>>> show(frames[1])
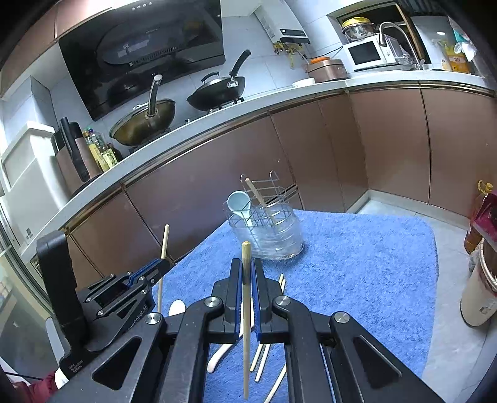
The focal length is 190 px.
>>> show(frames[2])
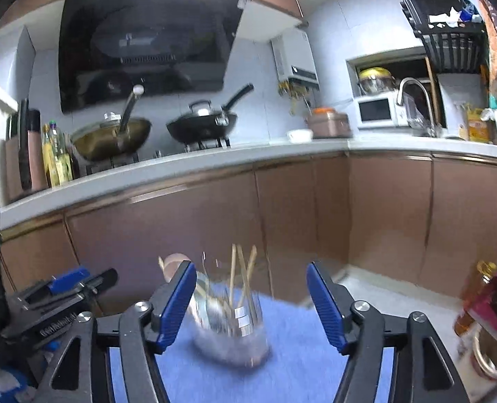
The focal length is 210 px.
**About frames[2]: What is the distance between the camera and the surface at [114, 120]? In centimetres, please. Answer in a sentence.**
By my estimate, the surface at [114, 120] is 53.1 centimetres from the camera.

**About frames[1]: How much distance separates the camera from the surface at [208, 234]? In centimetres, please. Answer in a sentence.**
In camera coordinates, the surface at [208, 234] has a depth of 65.7 centimetres.

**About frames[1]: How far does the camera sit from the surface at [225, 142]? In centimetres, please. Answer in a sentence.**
The surface at [225, 142] has a depth from the camera of 59.7 centimetres.

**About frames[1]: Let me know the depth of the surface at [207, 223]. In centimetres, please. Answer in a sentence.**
The surface at [207, 223] has a depth from the camera of 64.5 centimetres.

